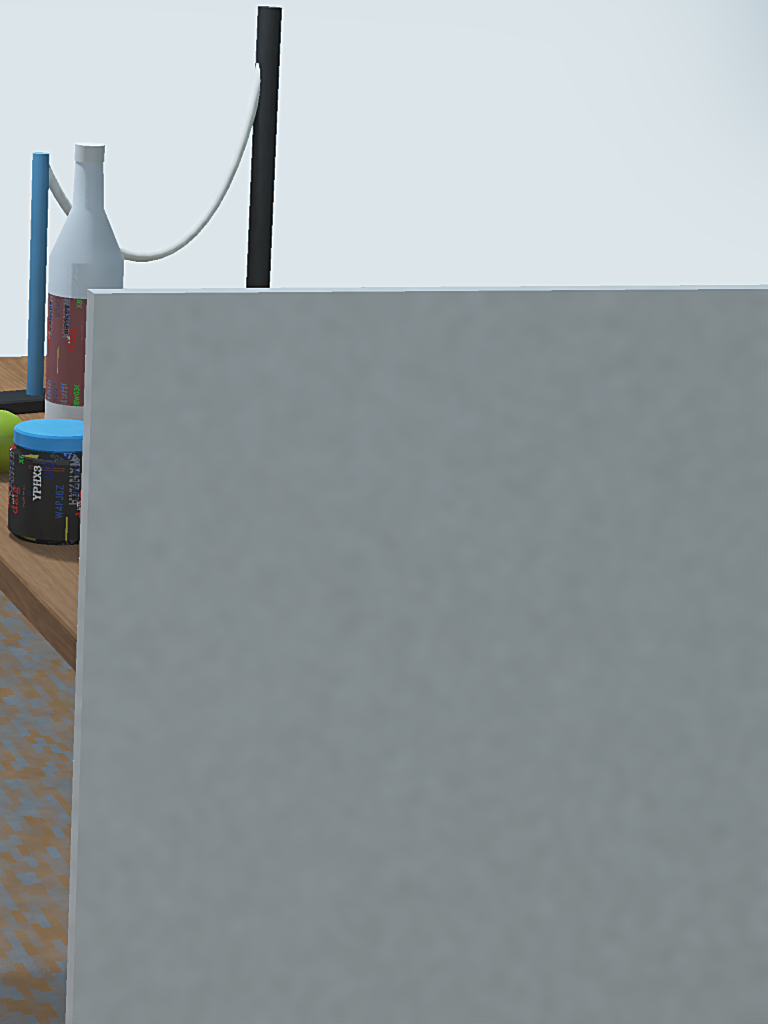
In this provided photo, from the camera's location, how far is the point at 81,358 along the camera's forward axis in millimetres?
2964

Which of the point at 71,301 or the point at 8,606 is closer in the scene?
the point at 71,301

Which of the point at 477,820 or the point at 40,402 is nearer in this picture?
the point at 477,820

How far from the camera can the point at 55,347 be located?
2.972 m

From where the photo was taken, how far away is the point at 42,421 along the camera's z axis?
102.78 inches

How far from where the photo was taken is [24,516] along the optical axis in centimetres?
257.2

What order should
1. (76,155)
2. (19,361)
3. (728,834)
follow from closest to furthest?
(728,834) → (76,155) → (19,361)

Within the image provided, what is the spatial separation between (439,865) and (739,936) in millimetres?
294

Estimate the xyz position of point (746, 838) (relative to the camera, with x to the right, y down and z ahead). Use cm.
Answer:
(30.7, 27.6, 248.9)

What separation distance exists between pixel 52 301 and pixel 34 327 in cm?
16.7

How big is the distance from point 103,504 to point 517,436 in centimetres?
33.9

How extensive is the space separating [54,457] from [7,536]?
0.309ft

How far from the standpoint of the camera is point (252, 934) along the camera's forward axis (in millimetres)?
2345

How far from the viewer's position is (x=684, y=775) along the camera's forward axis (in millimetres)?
2453

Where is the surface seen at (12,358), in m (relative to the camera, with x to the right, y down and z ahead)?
(-0.433, -0.179, 3.430)

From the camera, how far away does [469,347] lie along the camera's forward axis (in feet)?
7.522

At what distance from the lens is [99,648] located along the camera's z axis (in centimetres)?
224.2
